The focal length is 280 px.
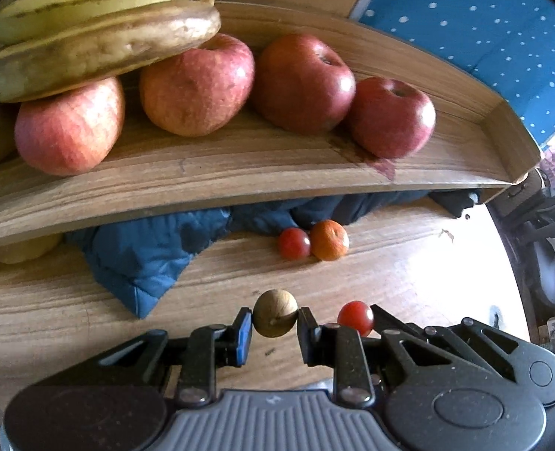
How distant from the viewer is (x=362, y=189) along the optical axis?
190 millimetres

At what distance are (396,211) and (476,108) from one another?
21.2 cm

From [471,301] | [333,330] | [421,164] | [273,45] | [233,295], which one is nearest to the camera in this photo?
[333,330]

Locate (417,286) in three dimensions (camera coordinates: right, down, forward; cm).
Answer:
(13.7, 5.7, 24.1)

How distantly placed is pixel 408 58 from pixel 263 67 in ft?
0.505

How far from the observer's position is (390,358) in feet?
0.238

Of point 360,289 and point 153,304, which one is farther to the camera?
point 360,289

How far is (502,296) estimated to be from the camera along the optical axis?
11.00 inches

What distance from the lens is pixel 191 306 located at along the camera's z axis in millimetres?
179

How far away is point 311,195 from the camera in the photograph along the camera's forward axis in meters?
0.177

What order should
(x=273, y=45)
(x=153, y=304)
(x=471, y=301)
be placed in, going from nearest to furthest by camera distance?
(x=273, y=45)
(x=153, y=304)
(x=471, y=301)

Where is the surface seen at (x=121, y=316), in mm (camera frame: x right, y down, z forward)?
(-107, 61, 161)

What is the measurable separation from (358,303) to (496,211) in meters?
2.108

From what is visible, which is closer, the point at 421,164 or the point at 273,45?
the point at 273,45

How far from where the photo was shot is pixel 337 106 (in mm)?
155

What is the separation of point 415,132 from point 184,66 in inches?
5.78

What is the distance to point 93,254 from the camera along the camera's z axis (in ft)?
0.497

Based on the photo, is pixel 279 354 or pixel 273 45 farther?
pixel 279 354

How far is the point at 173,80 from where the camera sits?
11.5 centimetres

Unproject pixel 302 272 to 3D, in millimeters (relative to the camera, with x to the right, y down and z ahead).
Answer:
(20, 37, 215)

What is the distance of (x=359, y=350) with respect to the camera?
0.079m

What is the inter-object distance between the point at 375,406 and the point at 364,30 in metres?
0.237

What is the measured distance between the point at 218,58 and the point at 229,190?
0.073 metres
